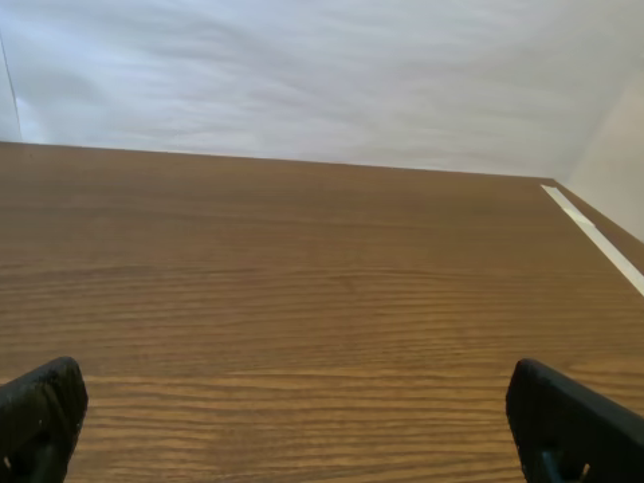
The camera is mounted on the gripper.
lens-to-point at 204,52 distance: 21 inches.
range to the point at 430,34: 23 inches.
further back: the point at 134,201 or the point at 32,330: The point at 134,201.
distance from camera to the point at 71,204: 18 inches.
